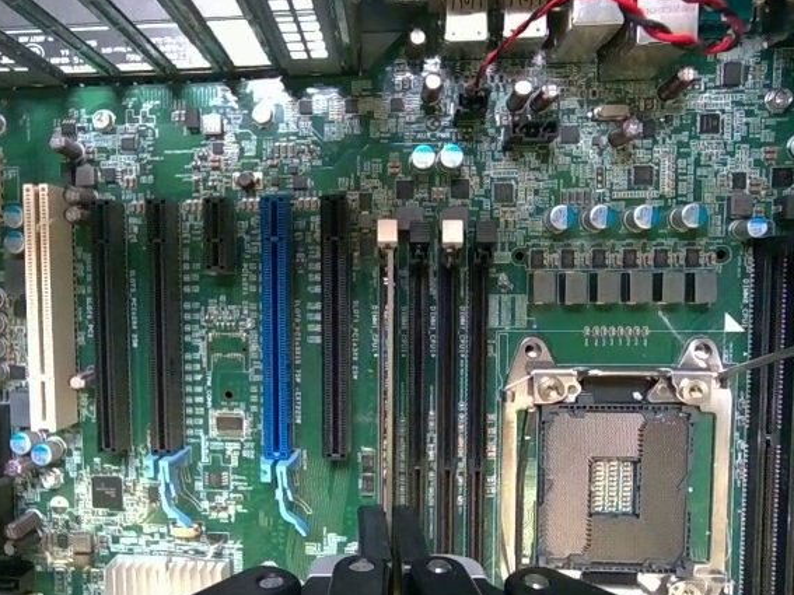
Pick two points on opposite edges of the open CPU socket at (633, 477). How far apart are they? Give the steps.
True size ≈ 7.6 cm
Edges: (502, 475), (727, 479)
Size in the image = √((727 - 502)² + (479 - 475)²) = 225 px
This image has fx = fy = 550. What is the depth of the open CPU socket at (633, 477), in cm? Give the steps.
Depth = focal length · true size / size in the image = 550 · 7.6 / 225 = 18.6 cm
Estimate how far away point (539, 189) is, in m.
0.19
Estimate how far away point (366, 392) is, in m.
0.20
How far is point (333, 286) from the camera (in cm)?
18.8
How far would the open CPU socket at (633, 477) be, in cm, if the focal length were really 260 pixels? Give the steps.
Depth = focal length · true size / size in the image = 260 · 7.6 / 225 = 8.8 cm
